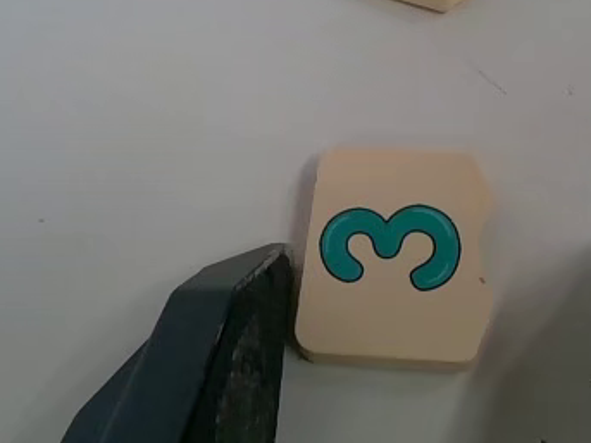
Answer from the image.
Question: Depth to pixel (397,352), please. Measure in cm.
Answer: 9.4 cm, roughly.

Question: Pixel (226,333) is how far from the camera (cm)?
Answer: The depth is 6.8 cm.

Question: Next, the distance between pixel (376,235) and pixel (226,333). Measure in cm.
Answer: Estimated: 4.0 cm.

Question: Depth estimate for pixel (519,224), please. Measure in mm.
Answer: It's roughly 103 mm from the lens.

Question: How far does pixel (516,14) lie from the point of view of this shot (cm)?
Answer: Depth: 12.5 cm.

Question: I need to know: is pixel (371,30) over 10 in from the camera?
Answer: No.

